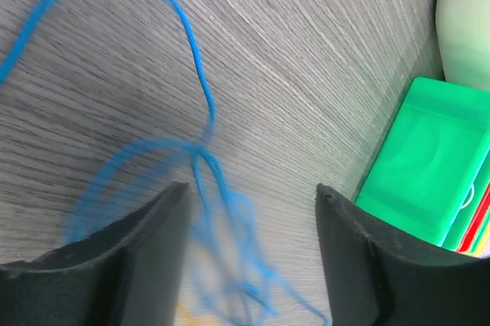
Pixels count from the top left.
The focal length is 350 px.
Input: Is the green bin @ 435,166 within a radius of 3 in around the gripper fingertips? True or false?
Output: false
